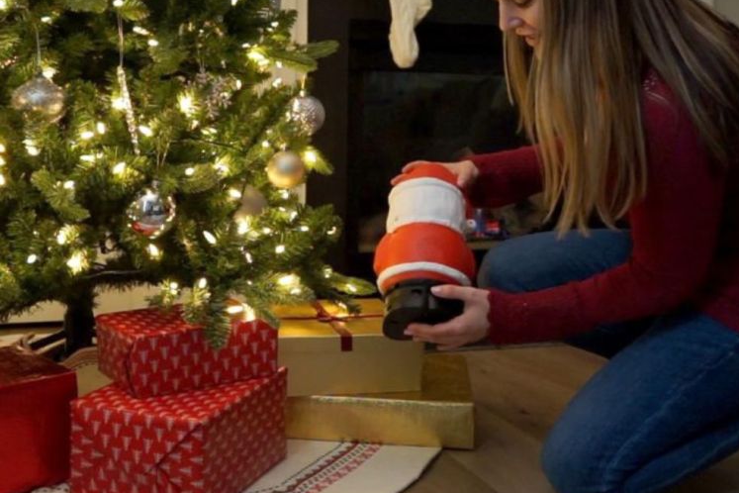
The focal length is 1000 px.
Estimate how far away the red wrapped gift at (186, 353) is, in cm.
135.4
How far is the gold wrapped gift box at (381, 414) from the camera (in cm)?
152.9
